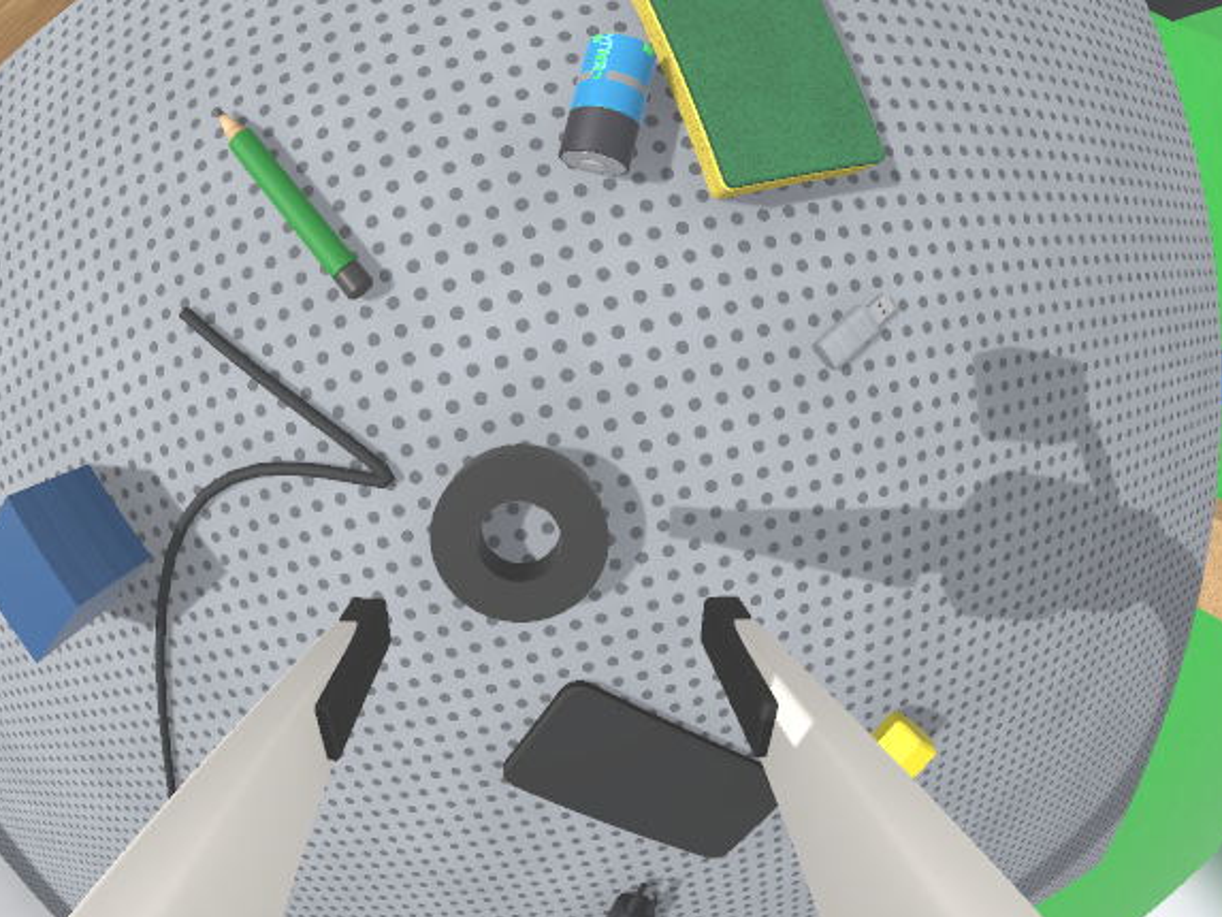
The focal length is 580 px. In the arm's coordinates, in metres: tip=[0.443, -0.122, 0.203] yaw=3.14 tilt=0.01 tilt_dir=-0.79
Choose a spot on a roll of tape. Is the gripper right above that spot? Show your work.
Roll of tape: pixel (497, 574)
Spot straight below the gripper: (547, 499)
Error right in the picture: about -0.019 m
Error up in the picture: about -0.025 m
Picture right, in the arm's axes = (cos(yaw), sin(yaw)) = (cos(3.14), sin(3.14)) = (-1.000, 0.002)
Picture up, in the arm's axes = (-sin(yaw), cos(yaw)) = (-0.002, -1.000)
Move = error right * picture right + error up * picture up = -0.019 * (-1.000, 0.002) + (-0.025) * (-0.002, -1.000) = (0.019, 0.025) m
New position = tip + move = (0.443, -0.122) + (0.019, 0.025) = (0.462, -0.097) m
Length of the move = sqrt(0.019^2 + 0.025^2) = 0.031 m
Lined up (within 0.02 m)? 0.031 >= 0.02, so no
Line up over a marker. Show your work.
Marker: pixel (297, 210)
Spot straight below the gripper: (547, 499)
Error right in the picture: about -0.095 m
Error up in the picture: about 0.118 m
Picture right, in the arm's axes = (cos(yaw), sin(yaw)) = (cos(3.14), sin(3.14)) = (-1.000, 0.002)
Picture up, in the arm's axes = (-sin(yaw), cos(yaw)) = (-0.002, -1.000)
Move = error right * picture right + error up * picture up = -0.095 * (-1.000, 0.002) + 0.118 * (-0.002, -1.000) = (0.095, -0.118) m
New position = tip + move = (0.443, -0.122) + (0.095, -0.118) = (0.538, -0.240) m
Length of the move = sqrt(0.095^2 + (-0.118)^2) = 0.151 m
Already lined up (within 0.02 m)? 0.151 >= 0.02, so no
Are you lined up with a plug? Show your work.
Plug: pixel (851, 331)
Spot straight below the gripper: (547, 499)
Error right in the picture: about 0.119 m
Error up in the picture: about 0.072 m
Picture right, in the arm's axes = (cos(yaw), sin(yaw)) = (cos(3.14), sin(3.14)) = (-1.000, 0.002)
Picture up, in the arm's axes = (-sin(yaw), cos(yaw)) = (-0.002, -1.000)
Move = error right * picture right + error up * picture up = 0.119 * (-1.000, 0.002) + 0.072 * (-0.002, -1.000) = (-0.119, -0.072) m
New position = tip + move = (0.443, -0.122) + (-0.119, -0.072) = (0.324, -0.194) m
Length of the move = sqrt((-0.119)^2 + (-0.072)^2) = 0.139 m
Lined up (within 0.02 m)? 0.139 >= 0.02, so no
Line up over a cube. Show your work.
Cube: pixel (58, 557)
Spot straight below the gripper: (547, 499)
Error right in the picture: about -0.208 m
Error up in the picture: about -0.008 m
Picture right, in the arm's axes = (cos(yaw), sin(yaw)) = (cos(3.14), sin(3.14)) = (-1.000, 0.002)
Picture up, in the arm's axes = (-sin(yaw), cos(yaw)) = (-0.002, -1.000)
Move = error right * picture right + error up * picture up = -0.208 * (-1.000, 0.002) + (-0.008) * (-0.002, -1.000) = (0.208, 0.008) m
New position = tip + move = (0.443, -0.122) + (0.208, 0.008) = (0.651, -0.114) m
Length of the move = sqrt(0.208^2 + 0.008^2) = 0.208 m
Already lined up (within 0.02 m)? 0.208 >= 0.02, so no
